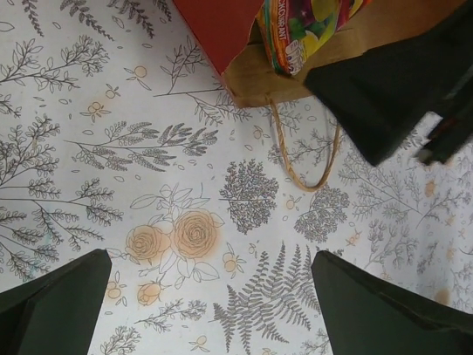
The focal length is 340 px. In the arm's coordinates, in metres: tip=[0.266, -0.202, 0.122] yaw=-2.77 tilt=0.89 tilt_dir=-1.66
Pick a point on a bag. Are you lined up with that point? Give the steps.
Bag: at (216, 26)
Spot straight below the gripper: (136, 225)
Offset right in the picture ≈ 0.019 m
Offset up in the picture ≈ 0.111 m
Picture right, in the arm's axes = (cos(yaw), sin(yaw)) = (cos(-2.77), sin(-2.77)) = (-0.932, -0.363)
Picture up, in the arm's axes = (-sin(yaw), cos(yaw)) = (0.363, -0.932)
Move = offset right · picture right + offset up · picture up = 0.019 · (-0.932, -0.363) + 0.111 · (0.363, -0.932) = (0.023, -0.110) m
Goal = tip + move = (0.266, -0.202) + (0.023, -0.110) = (0.289, -0.312) m
Distance to move = √(0.023² + (-0.110)²) = 0.112 m
Lined up (within 0.02 m)? 0.112 ≥ 0.02, so no
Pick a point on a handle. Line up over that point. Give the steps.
Handle: at (311, 187)
Spot straight below the gripper: (136, 225)
Offset right in the picture ≈ 0.170 m
Offset up in the picture ≈ 0.025 m
Picture right, in the arm's axes = (cos(yaw), sin(yaw)) = (cos(-2.77), sin(-2.77)) = (-0.932, -0.363)
Picture up, in the arm's axes = (-sin(yaw), cos(yaw)) = (0.363, -0.932)
Move = offset right · picture right + offset up · picture up = 0.170 · (-0.932, -0.363) + 0.025 · (0.363, -0.932) = (-0.149, -0.085) m
Goal = tip + move = (0.266, -0.202) + (-0.149, -0.085) = (0.117, -0.287) m
Distance to move = √((-0.149)² + (-0.085)²) = 0.172 m
Already lined up (within 0.02 m)? 0.172 ≥ 0.02, so no
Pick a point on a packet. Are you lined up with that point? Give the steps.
Packet: at (299, 30)
Spot straight below the gripper: (136, 225)
Offset right in the picture ≈ 0.115 m
Offset up in the picture ≈ 0.145 m
Picture right, in the arm's axes = (cos(yaw), sin(yaw)) = (cos(-2.77), sin(-2.77)) = (-0.932, -0.363)
Picture up, in the arm's axes = (-sin(yaw), cos(yaw)) = (0.363, -0.932)
Move = offset right · picture right + offset up · picture up = 0.115 · (-0.932, -0.363) + 0.145 · (0.363, -0.932) = (-0.055, -0.177) m
Goal = tip + move = (0.266, -0.202) + (-0.055, -0.177) = (0.211, -0.379) m
Distance to move = √((-0.055)² + (-0.177)²) = 0.185 m
Lined up (within 0.02 m)? 0.185 ≥ 0.02, so no
